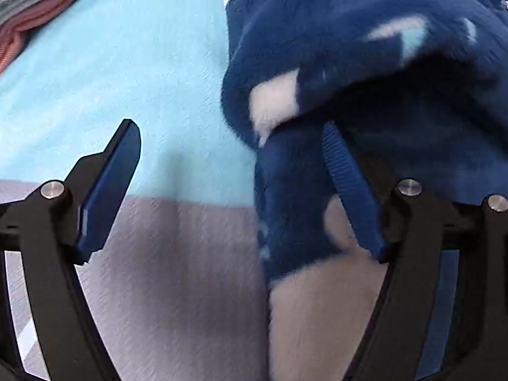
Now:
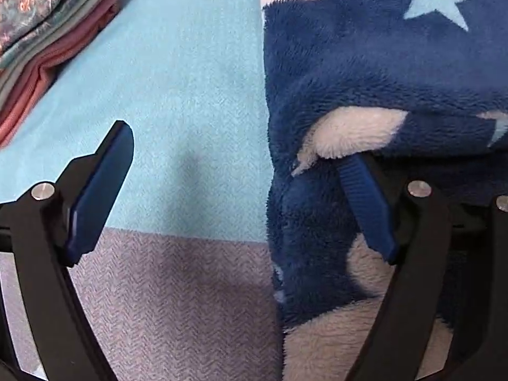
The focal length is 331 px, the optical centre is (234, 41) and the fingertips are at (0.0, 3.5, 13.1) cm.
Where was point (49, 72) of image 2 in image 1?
[22, 36]
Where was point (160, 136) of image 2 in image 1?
[145, 105]
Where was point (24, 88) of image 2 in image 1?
out of view
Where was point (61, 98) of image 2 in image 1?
[37, 61]
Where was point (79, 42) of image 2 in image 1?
[54, 8]
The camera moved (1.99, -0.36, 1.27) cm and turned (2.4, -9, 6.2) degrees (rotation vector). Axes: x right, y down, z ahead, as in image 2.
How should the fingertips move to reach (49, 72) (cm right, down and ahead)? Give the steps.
In image 1: (22, 36)
Lens distortion: too large to triangulate
Depth by eye ≈ 24.8 cm
Right of the camera ≈ -15.7 cm
Down from the camera ≈ 2.7 cm
Offset = (right, down, depth) - fingertips = (-15.7, 2.7, 24.8) - (0.0, 3.5, 13.1) = (-15.7, -0.8, 11.7) cm
Is that point where the fingertips would close? no
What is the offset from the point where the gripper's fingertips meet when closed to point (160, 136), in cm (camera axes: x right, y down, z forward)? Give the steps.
In image 1: (145, 105)
Lens distortion: small
With the camera's turn undone = (145, 105) rotated by (-2.4, 9, -6.2) degrees = (206, 124)
Parallax in x = 206 - 160 = 46 px
Pixels from centre = 206 - 234 = -28 px
Depth = (focal length * move right - pixels from centre * move ahead) / parallax = (331 * 1.99 - (-28) * 1.27) / 46 = (658.69 - (-35.56)) / 46 = 694.25 / 46 = 15.1 cm
Right of the camera ≈ -3.6 cm
Down from the camera ≈ 4.6 cm
Offset = (right, down, depth) - fingertips = (-3.6, 4.6, 15.1) - (0.0, 3.5, 13.1) = (-3.6, 1.1, 2.0) cm
Is that point where the fingertips would close? no
